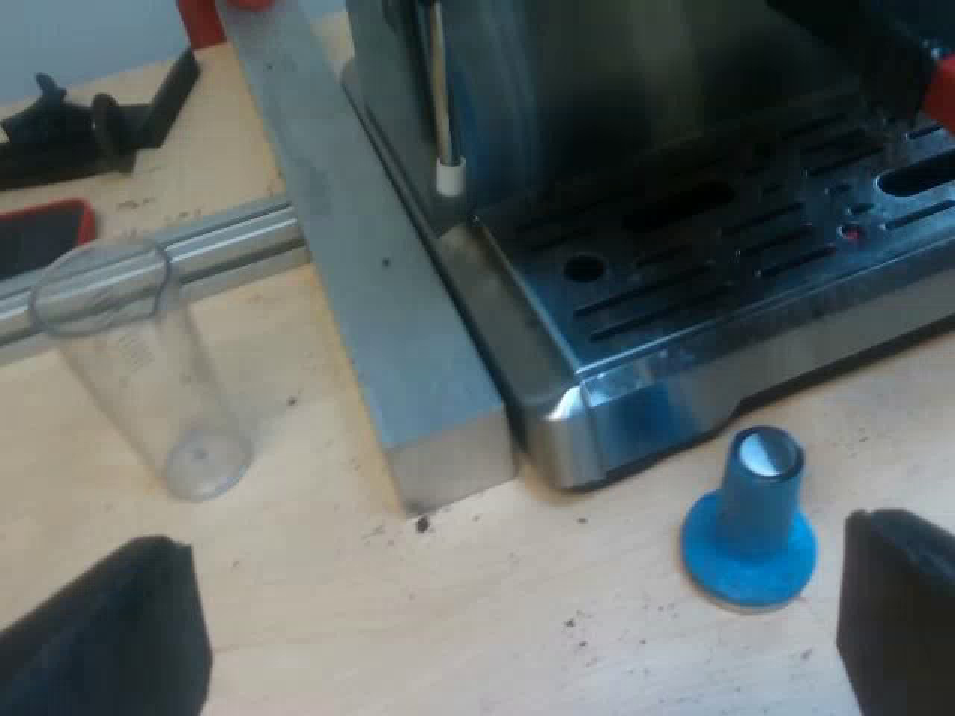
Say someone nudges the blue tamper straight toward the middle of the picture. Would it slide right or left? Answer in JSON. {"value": "left"}
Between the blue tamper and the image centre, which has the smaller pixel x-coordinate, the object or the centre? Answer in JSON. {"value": "the centre"}
